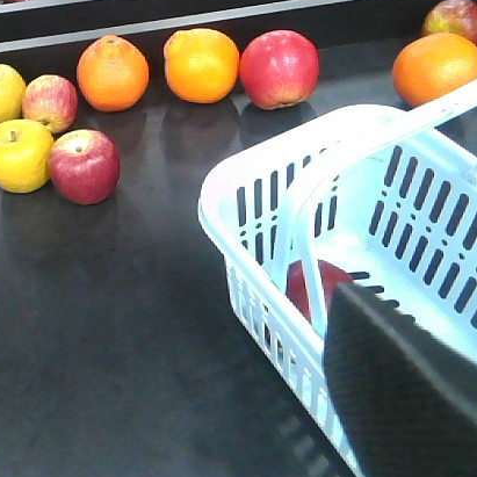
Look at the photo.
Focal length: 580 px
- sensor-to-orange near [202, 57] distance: 0.680 m
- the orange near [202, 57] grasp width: 0.088 m
